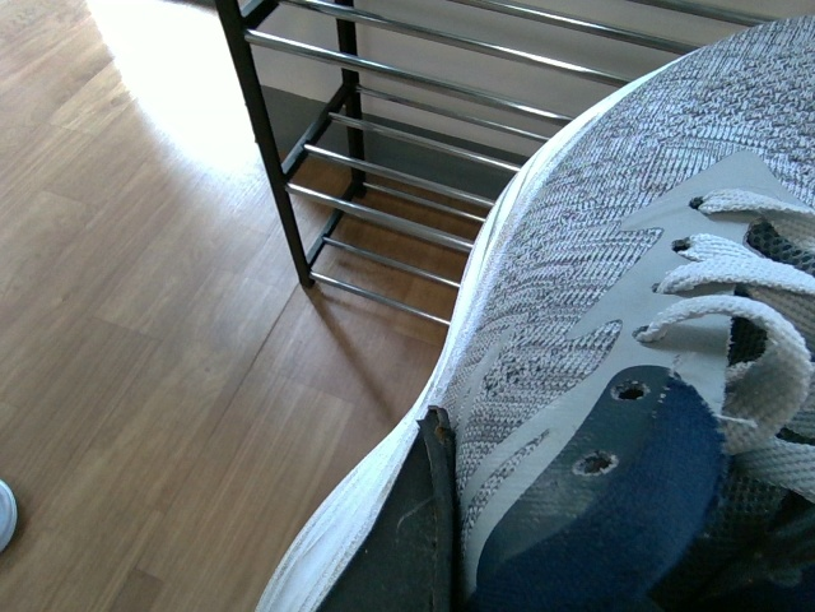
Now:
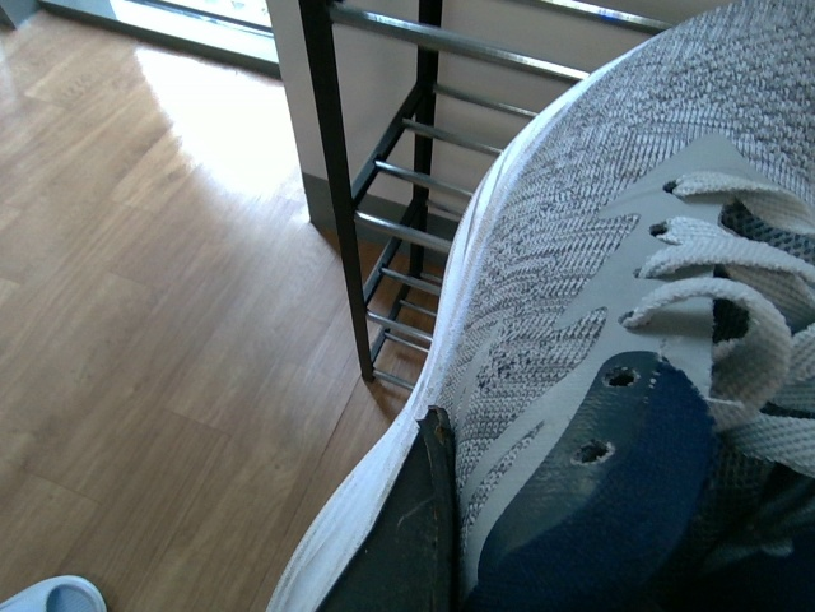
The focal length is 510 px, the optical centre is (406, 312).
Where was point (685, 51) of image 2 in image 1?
moved
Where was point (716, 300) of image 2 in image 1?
moved
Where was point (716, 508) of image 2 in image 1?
on the gripper
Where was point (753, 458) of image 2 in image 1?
on the gripper
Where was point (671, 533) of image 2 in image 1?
on the gripper
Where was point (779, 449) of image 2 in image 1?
on the gripper
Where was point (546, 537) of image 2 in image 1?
on the gripper
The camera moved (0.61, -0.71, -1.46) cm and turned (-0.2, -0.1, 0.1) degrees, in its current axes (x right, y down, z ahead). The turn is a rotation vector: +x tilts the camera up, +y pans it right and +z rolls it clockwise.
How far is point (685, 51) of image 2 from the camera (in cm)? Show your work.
Match in image 1: it moved, so can't triangulate
Depth ≈ 12.5 cm
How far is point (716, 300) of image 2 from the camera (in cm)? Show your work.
Match in image 1: it moved, so can't triangulate
Depth ≈ 7.5 cm
